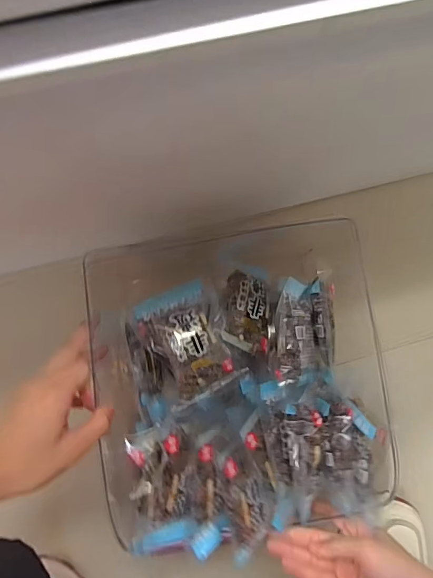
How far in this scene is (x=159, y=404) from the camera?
0.442m

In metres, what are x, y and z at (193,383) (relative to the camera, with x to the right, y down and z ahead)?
(-0.022, 0.090, 0.403)

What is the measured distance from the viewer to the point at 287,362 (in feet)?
1.306

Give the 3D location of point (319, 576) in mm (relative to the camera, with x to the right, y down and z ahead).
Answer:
(92, 258, 379)

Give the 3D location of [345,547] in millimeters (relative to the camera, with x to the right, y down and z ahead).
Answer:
(113, 226, 369)

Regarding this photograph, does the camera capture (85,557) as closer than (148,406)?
No

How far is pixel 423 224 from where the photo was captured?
0.549 meters

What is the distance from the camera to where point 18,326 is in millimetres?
557

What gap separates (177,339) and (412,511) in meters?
0.330

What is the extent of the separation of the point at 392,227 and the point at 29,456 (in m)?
0.486

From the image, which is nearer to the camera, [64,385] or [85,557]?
[64,385]

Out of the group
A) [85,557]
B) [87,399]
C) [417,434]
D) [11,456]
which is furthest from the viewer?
[417,434]

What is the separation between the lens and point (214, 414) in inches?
17.27

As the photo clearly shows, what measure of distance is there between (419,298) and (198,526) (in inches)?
15.54

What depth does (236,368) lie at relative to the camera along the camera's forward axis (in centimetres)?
43.8

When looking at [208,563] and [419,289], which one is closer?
[208,563]

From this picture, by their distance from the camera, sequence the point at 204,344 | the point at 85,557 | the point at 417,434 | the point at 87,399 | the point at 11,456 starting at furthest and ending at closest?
the point at 417,434 → the point at 85,557 → the point at 204,344 → the point at 87,399 → the point at 11,456

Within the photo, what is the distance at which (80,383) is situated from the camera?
34.1cm

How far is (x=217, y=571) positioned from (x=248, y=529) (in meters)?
0.163

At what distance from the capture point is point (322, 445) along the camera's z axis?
38.7 cm

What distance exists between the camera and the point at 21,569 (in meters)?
0.352

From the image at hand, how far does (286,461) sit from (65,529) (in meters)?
0.297

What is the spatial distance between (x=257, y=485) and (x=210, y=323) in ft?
0.518
